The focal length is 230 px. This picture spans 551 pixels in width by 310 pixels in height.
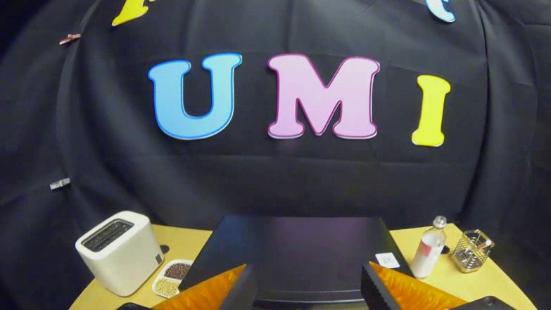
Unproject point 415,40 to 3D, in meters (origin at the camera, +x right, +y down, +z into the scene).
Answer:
(0.510, -0.531, 0.663)

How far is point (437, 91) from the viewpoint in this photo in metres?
0.70

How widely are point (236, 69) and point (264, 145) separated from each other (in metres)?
0.32

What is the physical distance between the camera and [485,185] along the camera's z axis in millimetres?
700

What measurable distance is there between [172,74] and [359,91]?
2.185 ft

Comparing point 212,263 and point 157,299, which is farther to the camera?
point 157,299

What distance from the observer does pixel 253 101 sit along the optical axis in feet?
2.48

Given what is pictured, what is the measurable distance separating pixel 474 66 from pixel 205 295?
1194 millimetres

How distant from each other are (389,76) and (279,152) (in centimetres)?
50.4

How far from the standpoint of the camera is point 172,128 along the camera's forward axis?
2.592ft

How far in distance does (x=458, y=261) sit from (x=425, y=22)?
1.00 metres

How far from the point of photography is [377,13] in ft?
2.12

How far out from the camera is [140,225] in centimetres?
46.5

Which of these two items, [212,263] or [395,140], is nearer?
[212,263]

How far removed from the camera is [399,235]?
0.61m

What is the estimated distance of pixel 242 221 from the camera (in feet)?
1.49

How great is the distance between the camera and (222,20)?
68.9 cm

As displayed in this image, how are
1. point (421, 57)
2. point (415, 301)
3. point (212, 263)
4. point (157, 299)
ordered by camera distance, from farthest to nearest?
point (421, 57) > point (157, 299) > point (212, 263) > point (415, 301)

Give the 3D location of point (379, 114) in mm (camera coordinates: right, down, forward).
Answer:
(360, -170, 744)

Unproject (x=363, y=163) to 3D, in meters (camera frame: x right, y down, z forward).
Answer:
(0.315, 0.031, 0.788)

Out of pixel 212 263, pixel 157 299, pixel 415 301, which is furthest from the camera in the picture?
pixel 157 299

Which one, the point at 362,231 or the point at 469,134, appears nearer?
the point at 362,231

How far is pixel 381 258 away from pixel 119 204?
1.02 metres
